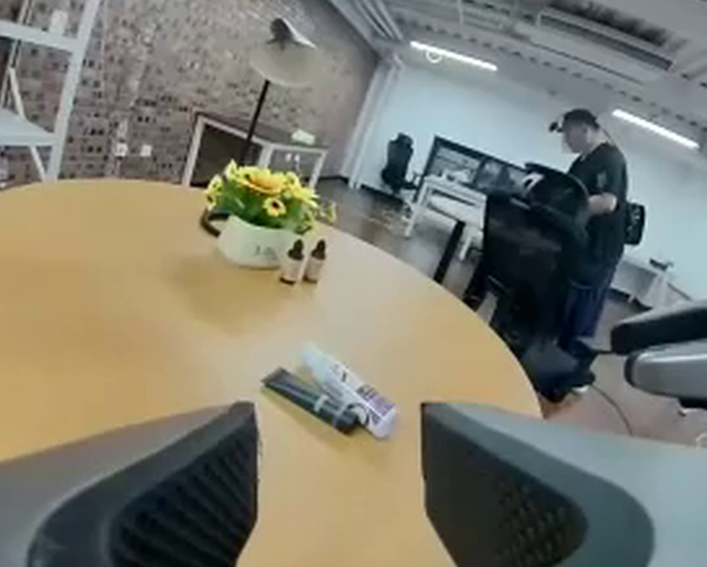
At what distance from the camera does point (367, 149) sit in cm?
560.9

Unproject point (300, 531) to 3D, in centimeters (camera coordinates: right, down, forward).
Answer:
(-4.2, 20.5, 30.5)

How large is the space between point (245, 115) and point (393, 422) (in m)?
3.870

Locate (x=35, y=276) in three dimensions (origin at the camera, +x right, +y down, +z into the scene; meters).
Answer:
(-0.407, 0.008, 0.424)

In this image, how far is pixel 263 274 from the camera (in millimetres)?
701

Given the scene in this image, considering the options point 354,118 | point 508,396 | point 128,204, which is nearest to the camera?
point 508,396

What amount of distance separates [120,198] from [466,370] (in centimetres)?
75.6

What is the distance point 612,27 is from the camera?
3.107 meters

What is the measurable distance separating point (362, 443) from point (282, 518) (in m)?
0.132

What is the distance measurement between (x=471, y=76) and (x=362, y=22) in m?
1.726

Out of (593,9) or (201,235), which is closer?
(201,235)

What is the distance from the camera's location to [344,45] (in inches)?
190.17

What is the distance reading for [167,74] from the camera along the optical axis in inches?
97.06

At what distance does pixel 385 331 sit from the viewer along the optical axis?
67.6 cm

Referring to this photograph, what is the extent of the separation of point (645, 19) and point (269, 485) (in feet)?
11.635

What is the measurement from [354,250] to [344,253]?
4.9cm

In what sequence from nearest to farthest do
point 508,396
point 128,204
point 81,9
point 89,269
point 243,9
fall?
point 89,269, point 508,396, point 128,204, point 81,9, point 243,9

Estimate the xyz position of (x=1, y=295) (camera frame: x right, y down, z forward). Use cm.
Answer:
(-40.6, 3.2, 36.7)

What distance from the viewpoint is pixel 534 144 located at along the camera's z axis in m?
4.864

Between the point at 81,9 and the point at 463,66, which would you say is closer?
the point at 81,9

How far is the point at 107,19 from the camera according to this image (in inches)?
70.76

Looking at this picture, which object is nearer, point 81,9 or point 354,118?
point 81,9

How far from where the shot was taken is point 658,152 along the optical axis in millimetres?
4403
